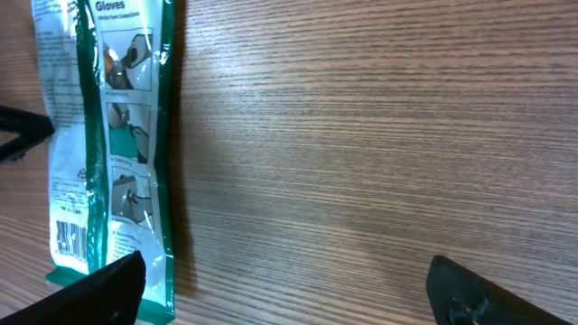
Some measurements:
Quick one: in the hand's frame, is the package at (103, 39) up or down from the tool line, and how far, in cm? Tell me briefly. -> It's 6.5 centimeters up.
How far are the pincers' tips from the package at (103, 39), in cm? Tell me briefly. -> The package at (103, 39) sits 20.6 centimeters from the gripper's fingertips.
